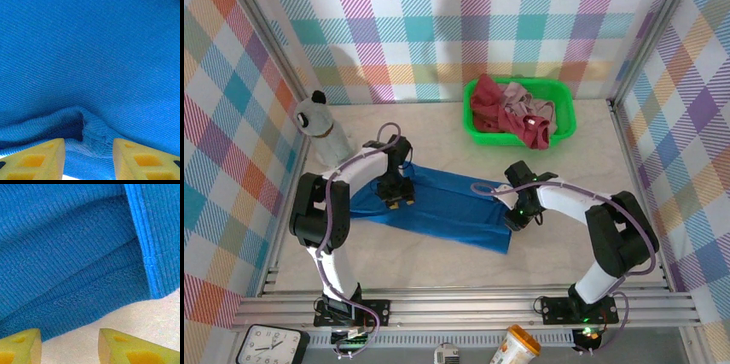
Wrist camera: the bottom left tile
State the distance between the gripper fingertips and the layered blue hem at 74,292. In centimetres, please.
2.1 centimetres

